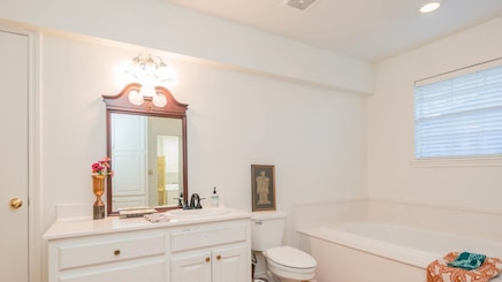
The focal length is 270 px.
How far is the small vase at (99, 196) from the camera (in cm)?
197.6
